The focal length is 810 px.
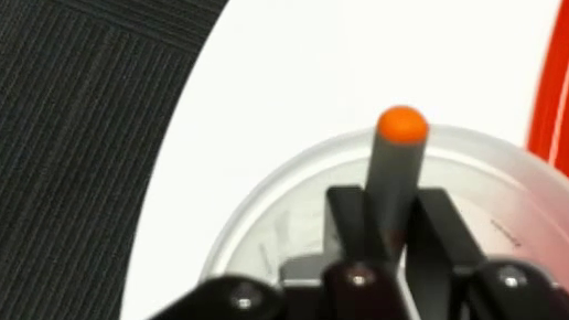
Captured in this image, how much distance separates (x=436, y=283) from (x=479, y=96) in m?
0.16

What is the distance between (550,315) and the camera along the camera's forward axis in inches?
4.65

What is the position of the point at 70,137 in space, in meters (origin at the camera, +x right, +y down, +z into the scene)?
(-0.275, -0.029, 1.022)

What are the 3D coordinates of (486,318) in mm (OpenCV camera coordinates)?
(30, 23, 121)

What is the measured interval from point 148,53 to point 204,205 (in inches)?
31.44

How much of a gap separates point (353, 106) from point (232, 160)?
48 millimetres

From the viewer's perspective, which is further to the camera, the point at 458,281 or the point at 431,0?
the point at 431,0

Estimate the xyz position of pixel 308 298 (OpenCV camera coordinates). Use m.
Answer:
(0.004, 0.022, 0.131)

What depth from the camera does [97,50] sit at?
3.446ft

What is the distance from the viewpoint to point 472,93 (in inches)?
11.55

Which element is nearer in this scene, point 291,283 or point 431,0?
point 291,283

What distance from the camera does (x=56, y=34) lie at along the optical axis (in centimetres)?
105.3

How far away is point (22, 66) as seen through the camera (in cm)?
104.1

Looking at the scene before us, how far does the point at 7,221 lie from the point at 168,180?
30.57 inches

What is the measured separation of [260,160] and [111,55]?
2.640 feet

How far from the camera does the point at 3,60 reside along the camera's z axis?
1.04m

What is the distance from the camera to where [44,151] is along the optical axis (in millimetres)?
1016

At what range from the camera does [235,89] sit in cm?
29.3

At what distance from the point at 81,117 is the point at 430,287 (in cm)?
92.7

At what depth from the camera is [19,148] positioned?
1.02 m
